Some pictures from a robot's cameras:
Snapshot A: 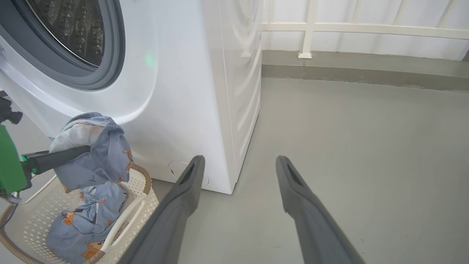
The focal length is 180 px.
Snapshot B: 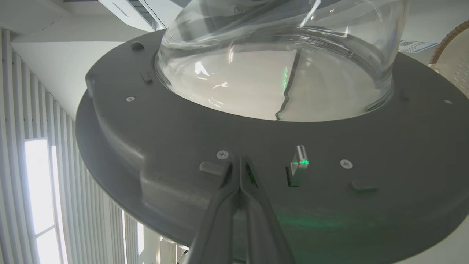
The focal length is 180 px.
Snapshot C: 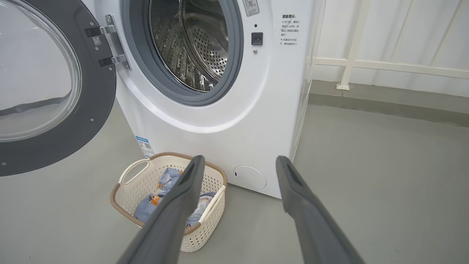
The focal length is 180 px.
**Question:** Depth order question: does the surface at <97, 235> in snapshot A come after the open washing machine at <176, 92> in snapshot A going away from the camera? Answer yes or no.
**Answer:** Yes.

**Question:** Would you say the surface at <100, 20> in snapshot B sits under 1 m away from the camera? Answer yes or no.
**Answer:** No.

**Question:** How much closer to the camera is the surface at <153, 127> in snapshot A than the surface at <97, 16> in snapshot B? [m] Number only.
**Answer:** 1.492

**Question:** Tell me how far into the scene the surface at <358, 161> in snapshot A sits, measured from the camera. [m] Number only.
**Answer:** 0.532

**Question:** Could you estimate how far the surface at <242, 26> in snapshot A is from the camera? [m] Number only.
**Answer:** 0.332

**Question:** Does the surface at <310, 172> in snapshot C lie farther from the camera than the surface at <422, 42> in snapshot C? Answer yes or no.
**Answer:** No.

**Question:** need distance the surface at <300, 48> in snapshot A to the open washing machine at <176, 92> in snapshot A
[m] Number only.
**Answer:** 0.972

